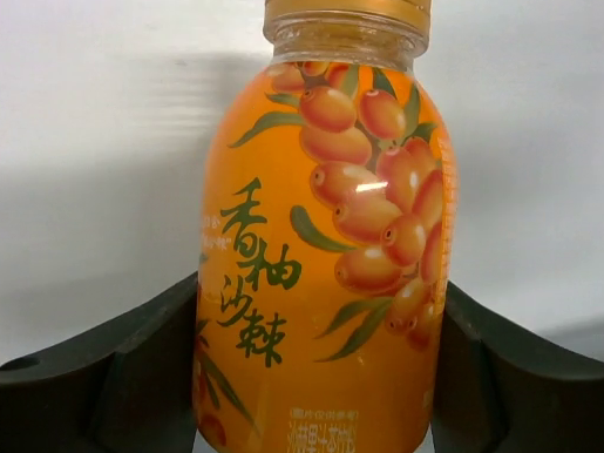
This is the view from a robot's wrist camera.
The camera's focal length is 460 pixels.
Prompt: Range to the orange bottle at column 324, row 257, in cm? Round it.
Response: about 9 cm

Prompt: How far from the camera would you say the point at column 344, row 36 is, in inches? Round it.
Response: about 4 in

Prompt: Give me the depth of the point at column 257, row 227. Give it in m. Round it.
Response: about 0.10 m

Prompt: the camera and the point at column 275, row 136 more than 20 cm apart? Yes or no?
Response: no

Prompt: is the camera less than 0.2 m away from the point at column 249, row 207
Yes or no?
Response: yes

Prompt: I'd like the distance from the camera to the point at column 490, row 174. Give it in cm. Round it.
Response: about 21 cm

